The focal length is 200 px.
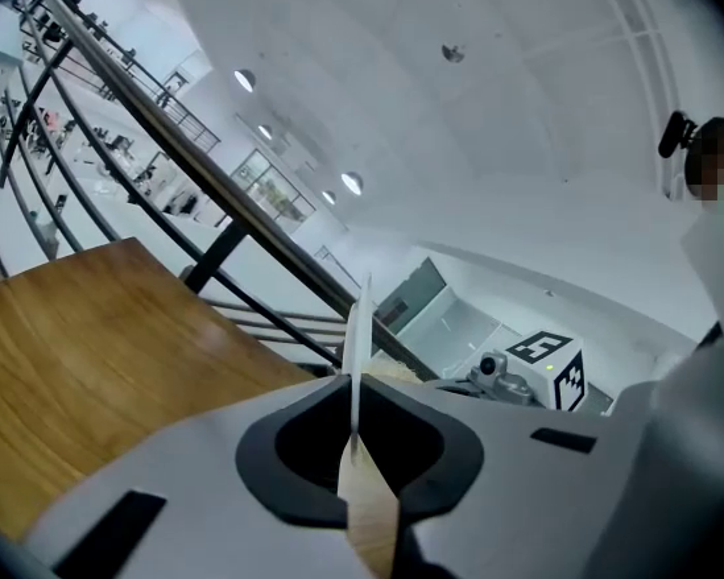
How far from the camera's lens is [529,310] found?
9.386 feet

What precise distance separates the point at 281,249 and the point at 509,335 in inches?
154.15

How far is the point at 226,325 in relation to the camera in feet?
1.56

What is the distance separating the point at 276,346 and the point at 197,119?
20.381 feet

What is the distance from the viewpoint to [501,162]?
7.398 feet

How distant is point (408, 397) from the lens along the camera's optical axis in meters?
0.08

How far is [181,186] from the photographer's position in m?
4.31

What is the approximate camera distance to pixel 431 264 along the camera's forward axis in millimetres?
3863

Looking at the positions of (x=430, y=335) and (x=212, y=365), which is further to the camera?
(x=430, y=335)

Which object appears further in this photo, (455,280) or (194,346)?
(455,280)

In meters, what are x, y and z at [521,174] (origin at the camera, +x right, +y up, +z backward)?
(2.251, 1.561, -2.131)

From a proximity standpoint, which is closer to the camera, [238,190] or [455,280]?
[238,190]

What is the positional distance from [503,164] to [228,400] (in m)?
3.63

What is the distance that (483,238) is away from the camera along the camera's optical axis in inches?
83.12

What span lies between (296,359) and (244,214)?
2.21 meters

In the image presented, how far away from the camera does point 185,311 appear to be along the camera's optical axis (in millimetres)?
375

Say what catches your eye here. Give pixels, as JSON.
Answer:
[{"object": "plate", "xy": [358, 322]}]

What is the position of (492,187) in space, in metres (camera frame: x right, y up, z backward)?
(1.910, 1.444, -2.421)
